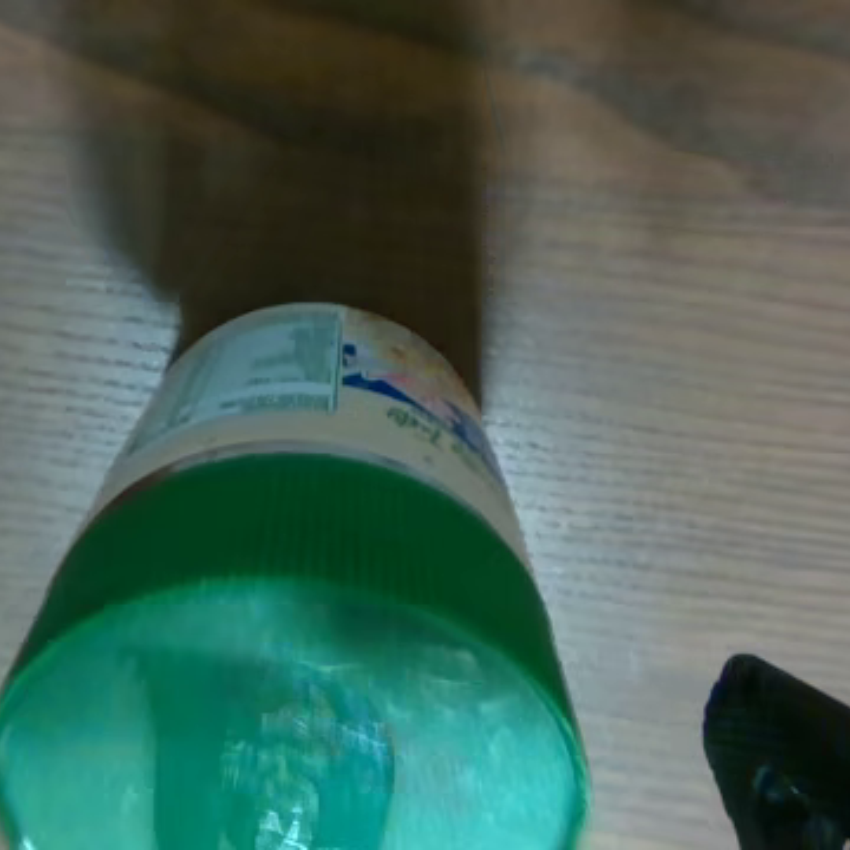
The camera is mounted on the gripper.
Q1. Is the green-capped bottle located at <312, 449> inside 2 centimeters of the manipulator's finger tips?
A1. Nope

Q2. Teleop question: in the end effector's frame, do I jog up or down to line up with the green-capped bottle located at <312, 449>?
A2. Up

